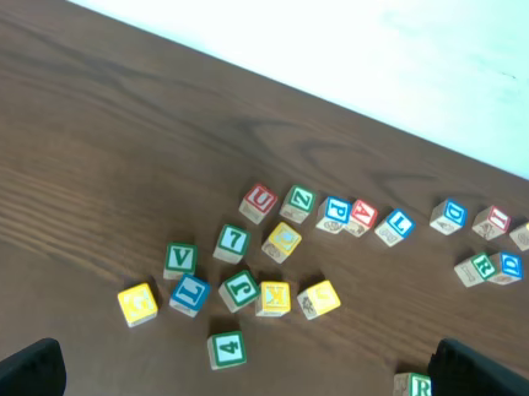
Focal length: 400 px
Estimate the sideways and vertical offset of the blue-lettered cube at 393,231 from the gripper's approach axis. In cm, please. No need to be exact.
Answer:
right 18 centimetres, down 15 centimetres
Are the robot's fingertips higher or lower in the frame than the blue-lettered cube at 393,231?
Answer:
lower
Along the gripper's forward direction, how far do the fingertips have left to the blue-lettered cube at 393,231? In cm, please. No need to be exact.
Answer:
approximately 36 centimetres
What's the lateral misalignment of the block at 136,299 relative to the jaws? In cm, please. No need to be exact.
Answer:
left 10 centimetres
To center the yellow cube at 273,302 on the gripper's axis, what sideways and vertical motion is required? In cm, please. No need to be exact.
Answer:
right 3 centimetres, down 18 centimetres
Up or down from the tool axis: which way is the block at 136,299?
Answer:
down
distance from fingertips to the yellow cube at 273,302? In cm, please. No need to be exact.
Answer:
approximately 32 centimetres
